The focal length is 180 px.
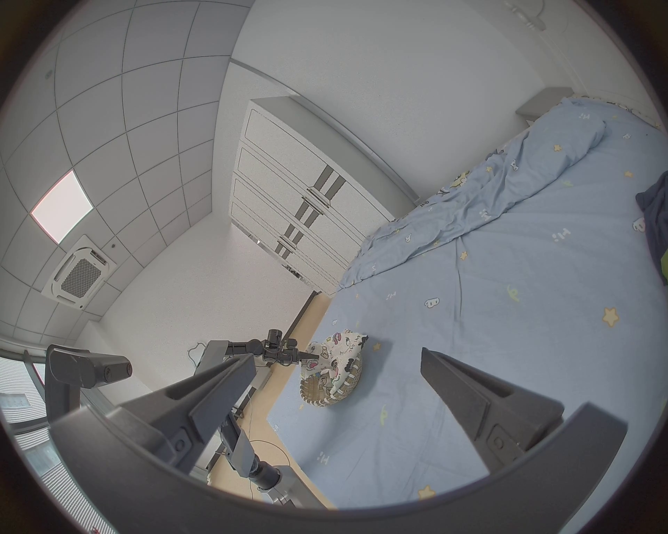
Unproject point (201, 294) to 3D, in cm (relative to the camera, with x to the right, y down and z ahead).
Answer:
(-245.4, 50.1, 288.6)

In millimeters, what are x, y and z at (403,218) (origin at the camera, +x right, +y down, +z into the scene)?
(482, -340, 1172)

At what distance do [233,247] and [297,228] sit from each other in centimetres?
233.1

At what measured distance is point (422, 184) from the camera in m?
1.47

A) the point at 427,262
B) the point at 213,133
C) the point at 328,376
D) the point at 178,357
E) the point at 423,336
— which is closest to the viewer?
the point at 423,336

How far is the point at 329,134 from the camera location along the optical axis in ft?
4.40

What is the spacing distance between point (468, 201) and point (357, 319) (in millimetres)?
689

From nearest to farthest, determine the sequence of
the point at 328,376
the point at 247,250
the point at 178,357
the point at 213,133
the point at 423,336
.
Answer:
the point at 423,336, the point at 328,376, the point at 213,133, the point at 178,357, the point at 247,250

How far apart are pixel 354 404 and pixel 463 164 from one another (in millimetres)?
1784

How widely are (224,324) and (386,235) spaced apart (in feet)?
10.56

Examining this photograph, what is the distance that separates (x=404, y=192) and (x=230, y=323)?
135.01 inches

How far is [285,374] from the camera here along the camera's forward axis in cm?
248.4

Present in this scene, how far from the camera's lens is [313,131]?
1.23m

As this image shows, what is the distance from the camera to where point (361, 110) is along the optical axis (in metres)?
1.21

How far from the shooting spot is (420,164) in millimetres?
1354

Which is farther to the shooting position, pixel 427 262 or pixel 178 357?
pixel 178 357

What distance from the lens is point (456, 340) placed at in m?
0.36

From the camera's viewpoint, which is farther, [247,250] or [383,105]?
[247,250]

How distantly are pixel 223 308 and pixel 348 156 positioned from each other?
3221 mm

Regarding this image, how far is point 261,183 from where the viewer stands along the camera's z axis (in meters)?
1.62

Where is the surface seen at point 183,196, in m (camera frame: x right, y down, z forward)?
(-2.468, -1.170, 2.308)

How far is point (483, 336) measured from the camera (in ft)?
1.02

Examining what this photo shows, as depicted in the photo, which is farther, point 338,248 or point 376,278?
point 338,248
